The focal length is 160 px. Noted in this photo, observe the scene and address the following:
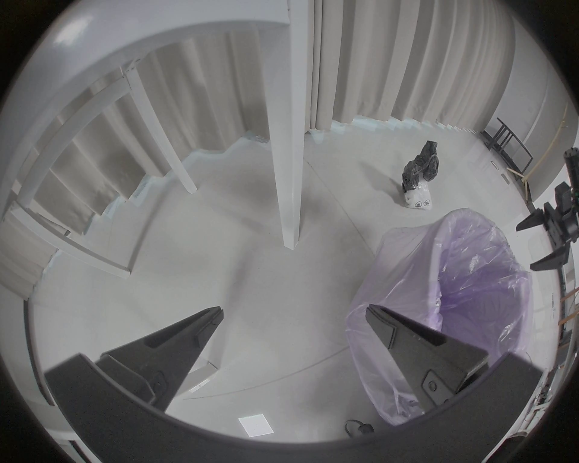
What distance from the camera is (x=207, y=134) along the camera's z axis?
1.462 feet

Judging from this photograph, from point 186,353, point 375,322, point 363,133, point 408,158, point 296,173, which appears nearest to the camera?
point 186,353

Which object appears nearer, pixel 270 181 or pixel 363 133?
pixel 270 181

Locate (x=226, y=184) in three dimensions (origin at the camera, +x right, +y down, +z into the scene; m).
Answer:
(-0.201, -0.153, 0.457)

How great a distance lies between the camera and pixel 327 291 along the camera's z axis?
312 mm

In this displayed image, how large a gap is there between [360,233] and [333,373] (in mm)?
319

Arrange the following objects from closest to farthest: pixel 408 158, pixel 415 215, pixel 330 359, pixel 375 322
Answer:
pixel 375 322 < pixel 330 359 < pixel 415 215 < pixel 408 158

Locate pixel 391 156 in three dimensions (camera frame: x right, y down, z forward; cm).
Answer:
(41.8, -31.3, 52.9)

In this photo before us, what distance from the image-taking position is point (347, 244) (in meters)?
0.362

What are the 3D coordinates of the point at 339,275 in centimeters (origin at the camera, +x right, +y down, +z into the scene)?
(11.0, 9.5, 32.8)

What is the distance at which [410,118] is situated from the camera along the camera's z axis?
0.690 metres

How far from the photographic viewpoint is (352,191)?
1.433ft

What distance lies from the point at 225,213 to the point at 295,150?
0.323 metres

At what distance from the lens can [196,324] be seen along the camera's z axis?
66 millimetres

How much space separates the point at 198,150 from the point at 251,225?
1.535 feet

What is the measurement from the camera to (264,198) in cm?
42.7

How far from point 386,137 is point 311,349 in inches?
34.52

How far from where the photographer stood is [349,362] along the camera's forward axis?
24.1 cm

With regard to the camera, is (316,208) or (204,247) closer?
(204,247)

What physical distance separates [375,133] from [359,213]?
53.0 cm

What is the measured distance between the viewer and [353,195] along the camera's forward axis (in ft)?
1.415

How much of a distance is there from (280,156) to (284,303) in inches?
10.64

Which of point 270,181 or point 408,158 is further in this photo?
point 408,158
